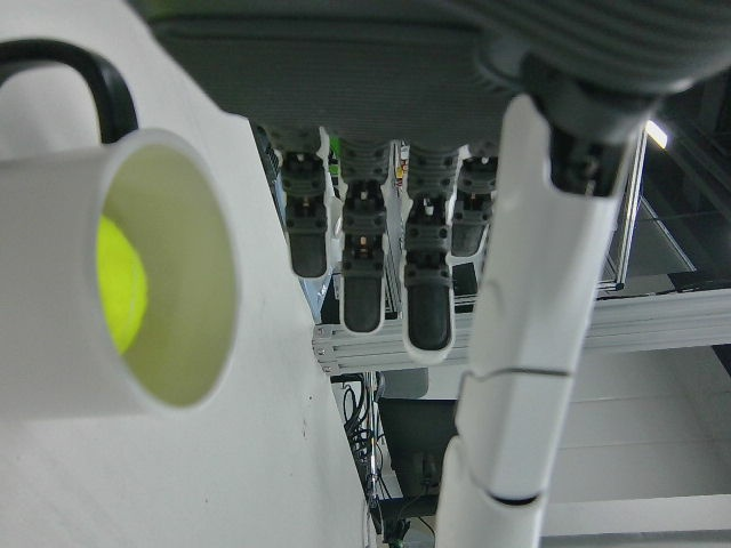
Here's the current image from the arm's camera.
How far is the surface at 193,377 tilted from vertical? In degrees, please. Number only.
18
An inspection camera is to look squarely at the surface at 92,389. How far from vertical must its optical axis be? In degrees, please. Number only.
88
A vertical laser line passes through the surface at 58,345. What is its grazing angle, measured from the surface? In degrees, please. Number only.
4
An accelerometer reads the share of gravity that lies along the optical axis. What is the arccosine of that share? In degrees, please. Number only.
81
